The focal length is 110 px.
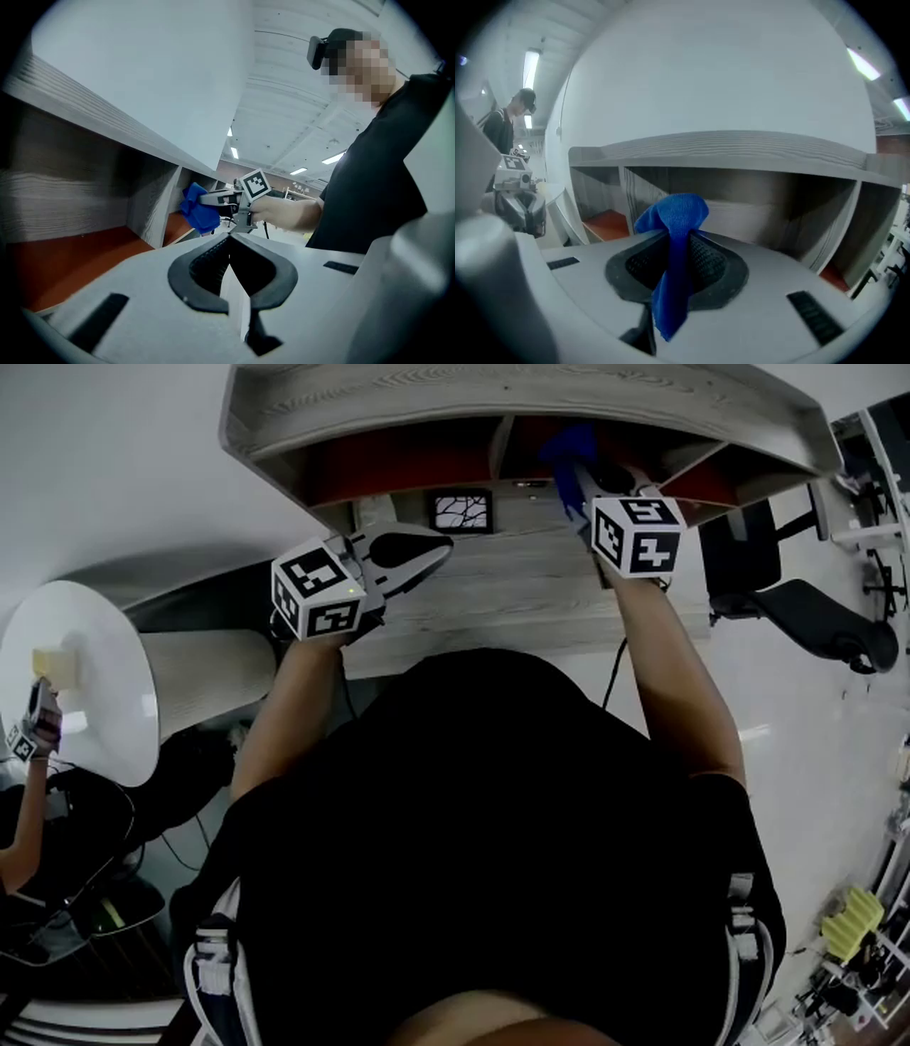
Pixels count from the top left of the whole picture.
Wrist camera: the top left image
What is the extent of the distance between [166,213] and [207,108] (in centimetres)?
50.4

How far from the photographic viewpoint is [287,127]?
2.190 metres

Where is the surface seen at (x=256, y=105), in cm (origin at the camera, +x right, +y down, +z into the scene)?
(57.5, -154.9, 188.5)

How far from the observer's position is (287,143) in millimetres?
2839

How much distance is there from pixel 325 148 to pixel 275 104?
188.8 cm

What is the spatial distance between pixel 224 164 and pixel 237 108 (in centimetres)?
328.7

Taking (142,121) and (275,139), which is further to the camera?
(275,139)

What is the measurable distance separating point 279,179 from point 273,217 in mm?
5266

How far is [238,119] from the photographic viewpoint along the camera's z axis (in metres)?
2.548

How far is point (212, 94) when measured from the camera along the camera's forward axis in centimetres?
46.1

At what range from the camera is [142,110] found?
192 millimetres

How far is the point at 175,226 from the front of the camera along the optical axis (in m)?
0.343

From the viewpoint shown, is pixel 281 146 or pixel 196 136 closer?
pixel 196 136

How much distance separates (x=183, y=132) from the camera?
371 mm

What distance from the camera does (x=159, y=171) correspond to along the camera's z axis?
0.210m

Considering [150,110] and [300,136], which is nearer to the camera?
[150,110]

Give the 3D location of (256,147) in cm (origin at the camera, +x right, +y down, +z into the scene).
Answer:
(103.5, -122.0, 377.4)
